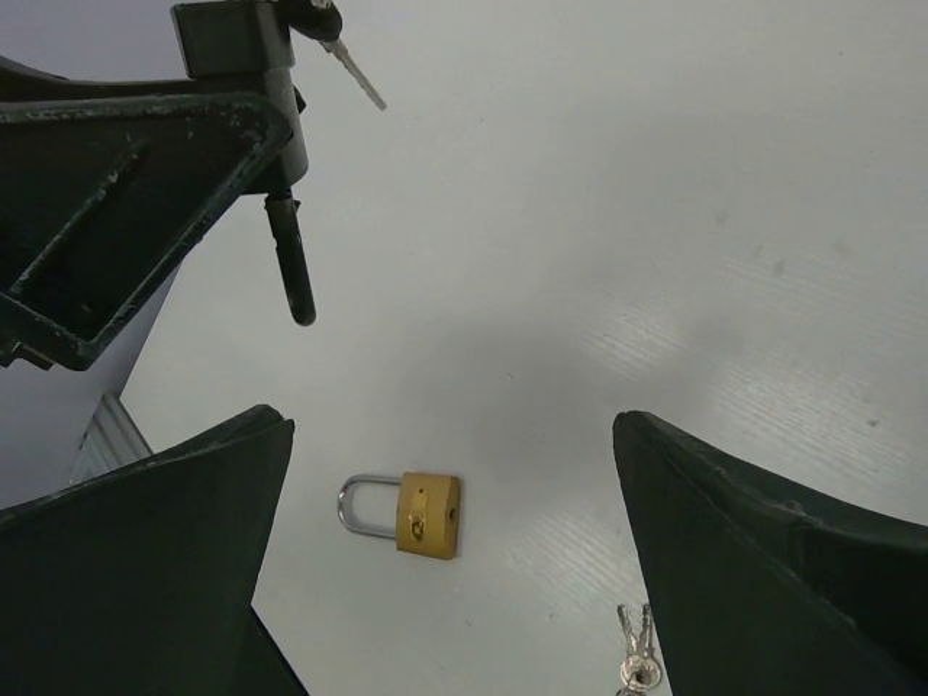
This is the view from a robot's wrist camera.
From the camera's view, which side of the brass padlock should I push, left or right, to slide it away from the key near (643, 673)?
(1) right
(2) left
(1)
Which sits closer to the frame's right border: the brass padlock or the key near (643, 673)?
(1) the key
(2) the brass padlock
(1)
